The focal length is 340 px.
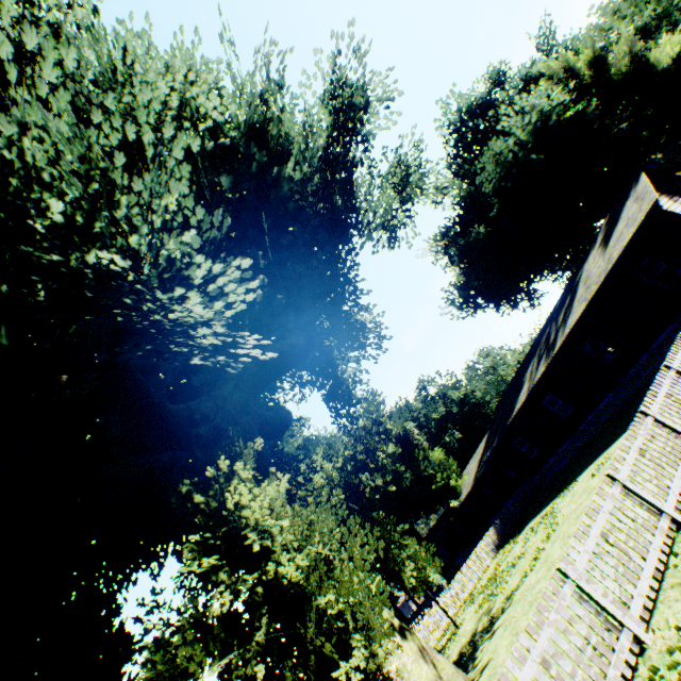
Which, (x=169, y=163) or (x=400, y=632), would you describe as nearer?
(x=169, y=163)

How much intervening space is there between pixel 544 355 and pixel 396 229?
13.1 m

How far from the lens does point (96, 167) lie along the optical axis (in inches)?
313

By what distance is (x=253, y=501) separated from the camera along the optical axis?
23.4 ft

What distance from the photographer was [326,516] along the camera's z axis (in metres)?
8.66

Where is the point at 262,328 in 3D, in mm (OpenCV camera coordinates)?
(-6202, -970, 27000)

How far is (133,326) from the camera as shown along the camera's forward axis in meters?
9.72

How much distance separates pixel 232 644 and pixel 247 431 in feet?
28.8

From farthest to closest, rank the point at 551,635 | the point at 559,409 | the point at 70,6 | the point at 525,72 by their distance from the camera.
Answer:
the point at 525,72 > the point at 559,409 > the point at 70,6 > the point at 551,635

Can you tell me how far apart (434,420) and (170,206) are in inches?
2059

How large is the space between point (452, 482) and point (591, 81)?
3962 centimetres

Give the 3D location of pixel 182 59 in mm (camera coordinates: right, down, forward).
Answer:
(-8650, -15408, 18641)

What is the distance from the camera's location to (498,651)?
10.3 meters

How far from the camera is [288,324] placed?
3016cm

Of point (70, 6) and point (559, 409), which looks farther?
point (559, 409)

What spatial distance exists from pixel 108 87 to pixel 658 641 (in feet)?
65.4

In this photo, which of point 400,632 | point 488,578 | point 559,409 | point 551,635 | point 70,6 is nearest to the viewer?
point 551,635

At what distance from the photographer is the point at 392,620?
9.78 meters

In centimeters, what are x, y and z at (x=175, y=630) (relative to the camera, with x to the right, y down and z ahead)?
(-308, 541, 635)

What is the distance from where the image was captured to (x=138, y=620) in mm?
6172

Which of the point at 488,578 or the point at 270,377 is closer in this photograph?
the point at 270,377

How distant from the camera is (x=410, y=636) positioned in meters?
9.52

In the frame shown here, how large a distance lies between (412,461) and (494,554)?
707 inches
